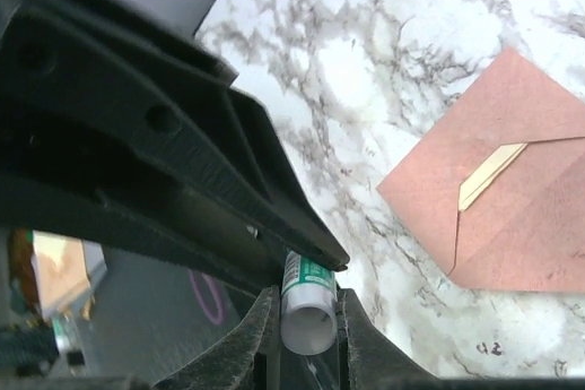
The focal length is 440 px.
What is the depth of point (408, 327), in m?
0.396
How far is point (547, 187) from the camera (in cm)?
33.3
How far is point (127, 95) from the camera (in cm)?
11.6
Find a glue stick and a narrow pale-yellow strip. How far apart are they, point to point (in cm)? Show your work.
Glue stick: pixel (308, 321), depth ≈ 14.0 cm
Narrow pale-yellow strip: pixel (504, 156), depth ≈ 35.4 cm
Gap across the image ≈ 17.2 cm
Depth gap = 35.4 − 14.0 = 21.4 cm
Straight-line distance = √(gap across the image² + depth gap²) = √(17.2² + 21.4²) = 27.5 cm
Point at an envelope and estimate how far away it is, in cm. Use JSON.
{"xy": [537, 231], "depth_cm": 32.8}
